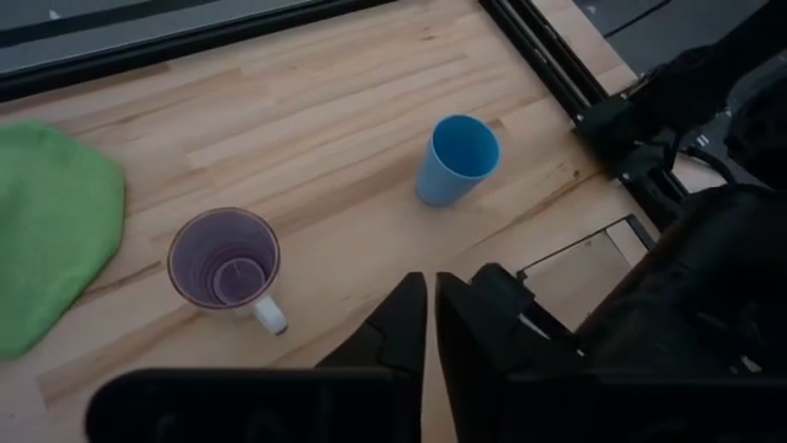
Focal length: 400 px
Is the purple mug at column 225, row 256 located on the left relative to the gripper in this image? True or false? true
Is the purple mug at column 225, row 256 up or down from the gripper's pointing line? down
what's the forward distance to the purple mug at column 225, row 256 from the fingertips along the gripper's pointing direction 10.0 inches
